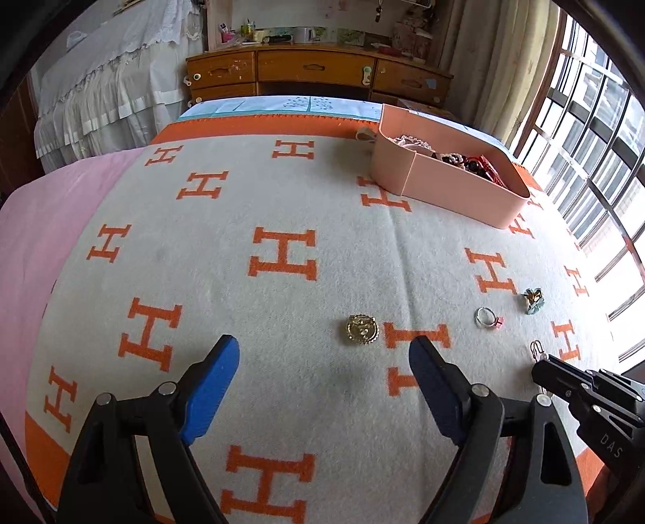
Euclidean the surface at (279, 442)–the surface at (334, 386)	4.3 cm
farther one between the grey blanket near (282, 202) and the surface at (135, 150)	the surface at (135, 150)
